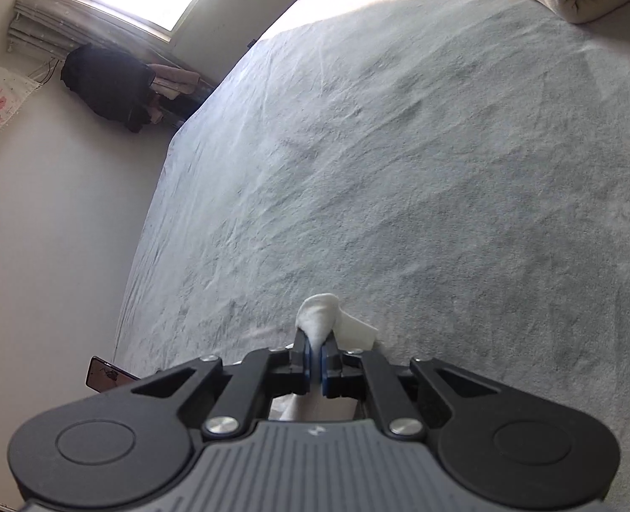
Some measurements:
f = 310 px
1. Is the point at <122, 229> more in the foreground than the point at <440, 245>?
No.
2. How far is the point at <247, 471> from me, looking through this camera?
0.042 metres.
3. Along the viewing direction, how far away is the point at <414, 237>?
0.224 metres.
4. Give the depth of the point at <271, 483> relative to the camera.
0.040 metres.
5. Which has the larger depth value, the point at <79, 173> or the point at <358, 235>?
The point at <79, 173>.
6. I want to know how far the point at <414, 237> is from the point at <358, 235>.
0.060 metres.
